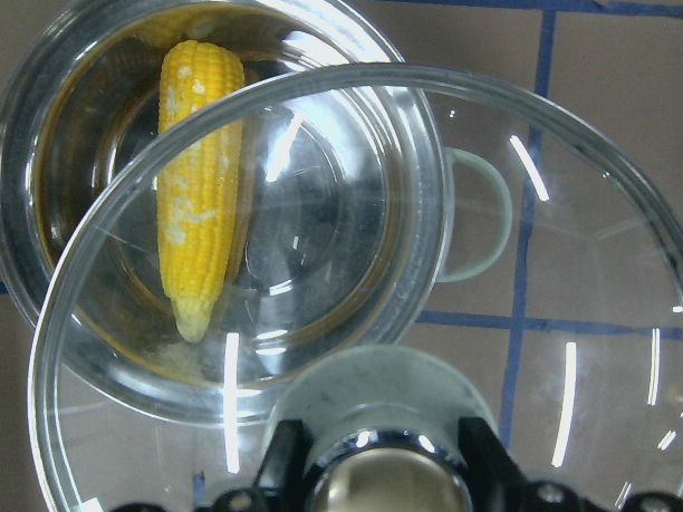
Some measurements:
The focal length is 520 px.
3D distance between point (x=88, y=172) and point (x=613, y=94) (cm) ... 36.9
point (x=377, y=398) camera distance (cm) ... 14.4
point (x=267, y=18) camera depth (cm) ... 28.0
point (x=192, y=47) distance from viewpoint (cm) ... 29.6
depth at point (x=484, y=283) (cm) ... 40.4
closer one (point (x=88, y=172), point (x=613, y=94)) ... point (x=88, y=172)
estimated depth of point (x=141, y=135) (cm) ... 34.3
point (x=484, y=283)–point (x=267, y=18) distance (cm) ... 24.7
